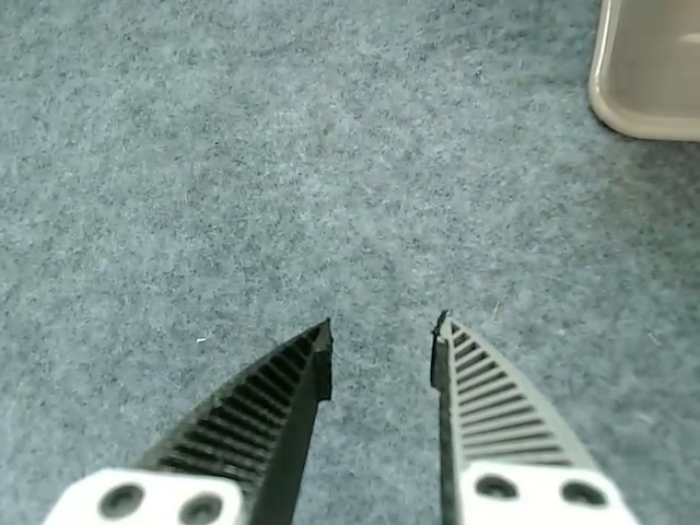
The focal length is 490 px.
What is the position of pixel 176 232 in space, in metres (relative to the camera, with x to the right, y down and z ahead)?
(-0.068, -0.012, 0.195)

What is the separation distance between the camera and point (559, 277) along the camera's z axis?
147mm

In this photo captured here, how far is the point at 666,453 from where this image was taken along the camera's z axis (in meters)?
0.128

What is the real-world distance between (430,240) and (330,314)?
4.1 cm

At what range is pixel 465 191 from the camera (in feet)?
0.535

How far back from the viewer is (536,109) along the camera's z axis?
163mm

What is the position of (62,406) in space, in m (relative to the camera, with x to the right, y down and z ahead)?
(-0.110, 0.055, 0.191)

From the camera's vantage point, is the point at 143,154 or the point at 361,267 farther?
the point at 143,154

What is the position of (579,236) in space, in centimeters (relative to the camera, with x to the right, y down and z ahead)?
(6.9, -0.8, 14.9)

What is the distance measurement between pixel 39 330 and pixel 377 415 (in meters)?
0.147

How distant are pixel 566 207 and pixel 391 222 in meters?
0.055

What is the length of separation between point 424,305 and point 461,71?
0.084m

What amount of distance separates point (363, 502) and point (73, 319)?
0.135m

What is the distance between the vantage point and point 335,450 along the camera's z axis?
15.5cm

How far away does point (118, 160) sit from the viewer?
215 millimetres

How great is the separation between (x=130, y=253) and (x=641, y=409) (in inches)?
7.26

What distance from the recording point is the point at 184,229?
0.195 metres

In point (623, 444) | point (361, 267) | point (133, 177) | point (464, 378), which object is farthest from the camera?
point (133, 177)

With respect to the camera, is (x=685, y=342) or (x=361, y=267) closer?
(x=685, y=342)

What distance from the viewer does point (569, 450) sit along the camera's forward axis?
0.081 meters

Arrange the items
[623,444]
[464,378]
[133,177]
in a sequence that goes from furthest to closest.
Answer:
1. [133,177]
2. [623,444]
3. [464,378]

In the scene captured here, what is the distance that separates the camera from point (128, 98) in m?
0.222
